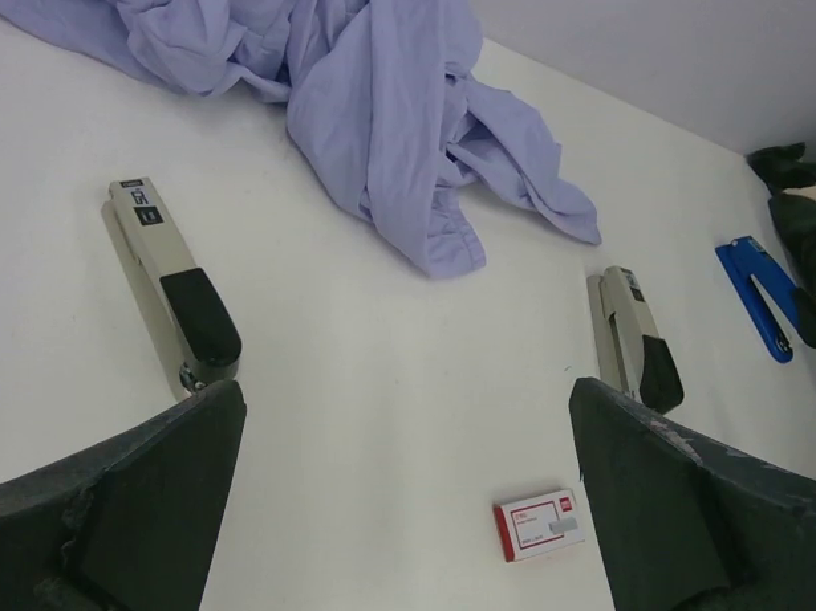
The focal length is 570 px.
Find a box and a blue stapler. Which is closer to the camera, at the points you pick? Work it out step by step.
Box: at (539, 526), depth ~ 41.7 cm
Blue stapler: at (754, 271), depth ~ 65.5 cm
Comparison: 41.7 < 65.5
Closer: box
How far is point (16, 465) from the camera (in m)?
0.297
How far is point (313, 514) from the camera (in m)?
0.355
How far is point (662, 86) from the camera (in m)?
0.709
